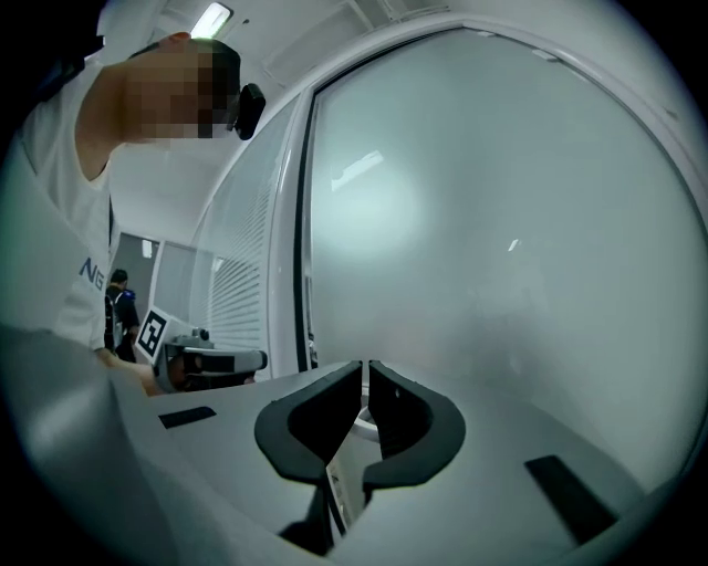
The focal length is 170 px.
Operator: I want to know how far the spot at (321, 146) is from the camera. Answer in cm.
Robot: Roughly 44.2 centimeters from the viewpoint.
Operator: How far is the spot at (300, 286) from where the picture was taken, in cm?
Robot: The camera is 32.8 centimeters from the spot at (300, 286).
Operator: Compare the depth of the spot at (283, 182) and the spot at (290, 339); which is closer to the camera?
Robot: The spot at (290, 339), it seems.
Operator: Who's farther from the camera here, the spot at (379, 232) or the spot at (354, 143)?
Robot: The spot at (354, 143) is further.
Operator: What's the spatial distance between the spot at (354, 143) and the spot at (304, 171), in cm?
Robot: 15.8 centimeters
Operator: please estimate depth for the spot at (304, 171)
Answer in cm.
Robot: Approximately 41.4 centimeters.
